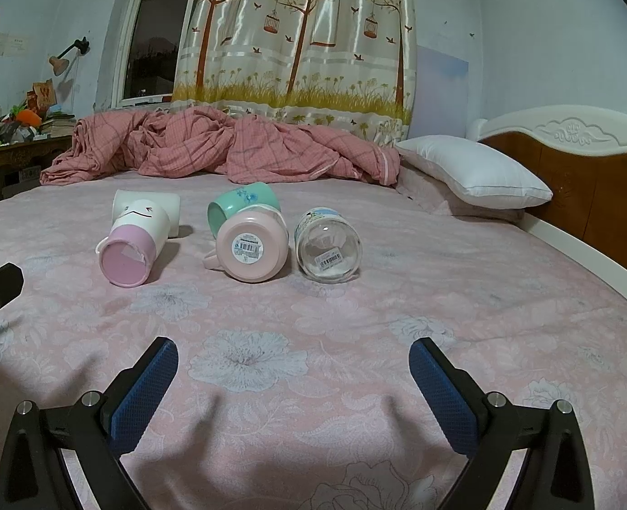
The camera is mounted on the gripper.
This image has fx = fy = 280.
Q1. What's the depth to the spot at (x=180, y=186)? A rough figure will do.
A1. 76 centimetres

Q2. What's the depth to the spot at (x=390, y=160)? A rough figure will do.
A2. 112 centimetres

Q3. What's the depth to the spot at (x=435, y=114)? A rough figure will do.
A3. 123 centimetres

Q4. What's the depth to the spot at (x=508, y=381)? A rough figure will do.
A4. 18 centimetres

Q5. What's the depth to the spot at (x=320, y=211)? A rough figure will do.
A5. 37 centimetres

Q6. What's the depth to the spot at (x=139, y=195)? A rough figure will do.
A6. 36 centimetres

